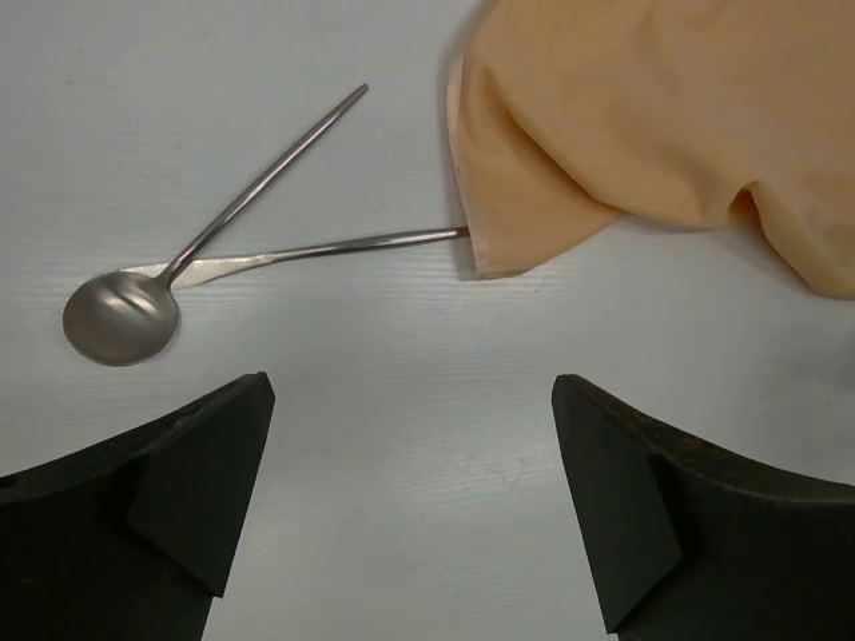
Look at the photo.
**Would shifting the gripper to the left, as the camera sees it, shrink its sideways misalignment with the spoon seen at column 120, row 318?**
yes

**If you stood beside the camera facing the same way as the lens, which side is the spoon seen at column 120, row 318 on, right or left?**
left

